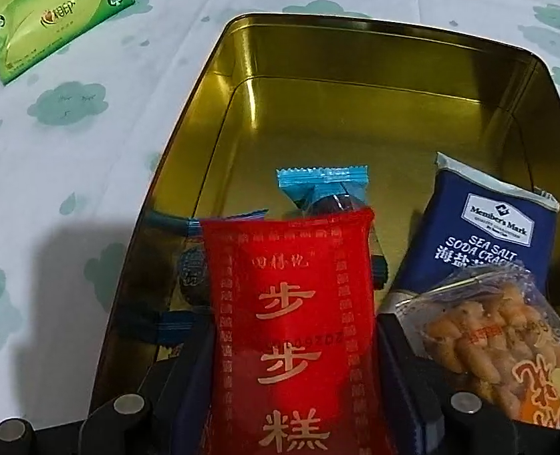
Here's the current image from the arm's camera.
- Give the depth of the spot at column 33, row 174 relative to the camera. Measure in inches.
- 9 in
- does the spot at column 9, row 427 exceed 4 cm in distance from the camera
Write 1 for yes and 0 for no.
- 1
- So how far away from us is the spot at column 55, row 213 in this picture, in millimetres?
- 209 mm
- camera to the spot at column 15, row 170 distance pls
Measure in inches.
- 9 in
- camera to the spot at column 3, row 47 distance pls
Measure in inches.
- 10 in
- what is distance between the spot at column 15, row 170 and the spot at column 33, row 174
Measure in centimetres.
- 2 cm
